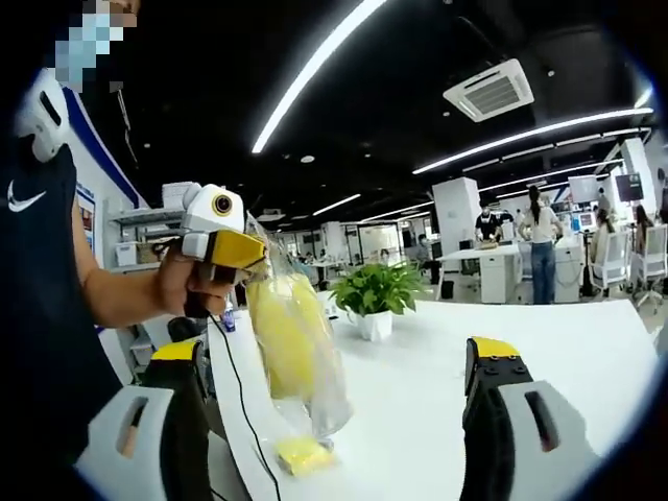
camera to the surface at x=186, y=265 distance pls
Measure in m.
Roughly 0.210 m from the viewpoint.
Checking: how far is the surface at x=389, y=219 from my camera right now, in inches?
I'd say 217.9 in.
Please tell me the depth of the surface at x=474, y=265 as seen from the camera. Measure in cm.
About 365.6 cm from the camera.
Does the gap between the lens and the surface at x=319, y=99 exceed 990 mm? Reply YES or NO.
YES.
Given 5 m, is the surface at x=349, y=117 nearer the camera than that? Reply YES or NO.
YES.
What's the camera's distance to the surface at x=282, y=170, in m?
3.803 m from the camera.
